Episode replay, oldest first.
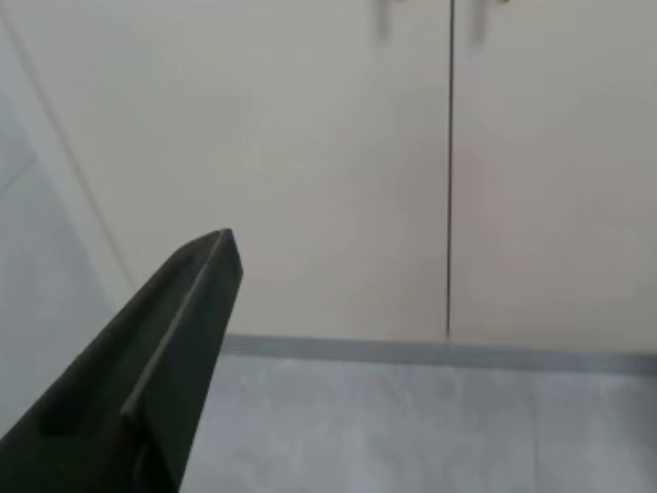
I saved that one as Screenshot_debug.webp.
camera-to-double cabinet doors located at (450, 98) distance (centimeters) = 55.7
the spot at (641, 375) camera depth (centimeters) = 85.6
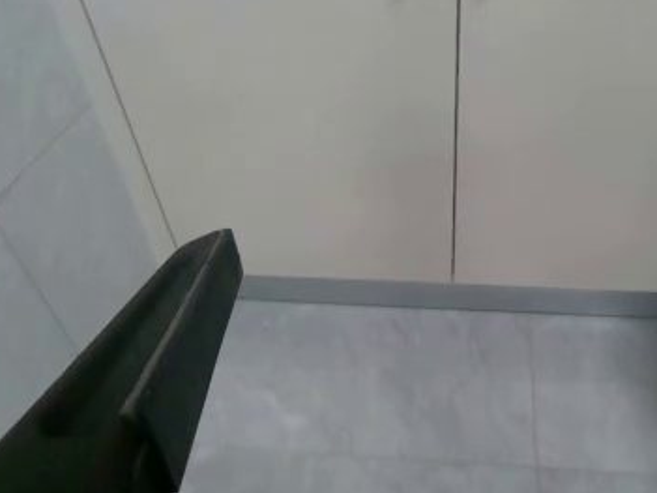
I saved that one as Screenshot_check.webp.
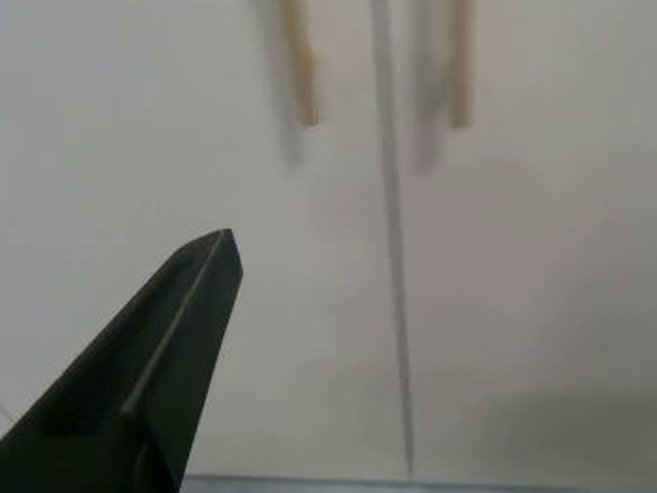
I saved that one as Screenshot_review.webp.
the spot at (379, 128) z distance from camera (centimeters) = 34.3
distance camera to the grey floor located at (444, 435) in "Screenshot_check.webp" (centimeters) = 84.1
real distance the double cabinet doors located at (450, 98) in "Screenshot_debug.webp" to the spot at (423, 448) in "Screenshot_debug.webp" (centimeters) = 49.5
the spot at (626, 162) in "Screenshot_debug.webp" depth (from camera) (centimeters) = 56.5
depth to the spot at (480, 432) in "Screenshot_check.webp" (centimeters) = 83.8
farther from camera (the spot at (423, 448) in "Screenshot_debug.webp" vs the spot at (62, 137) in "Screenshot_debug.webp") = spot at (423, 448) in "Screenshot_debug.webp"
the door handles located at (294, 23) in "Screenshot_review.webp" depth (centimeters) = 29.8
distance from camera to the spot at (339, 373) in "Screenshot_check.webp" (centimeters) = 93.8
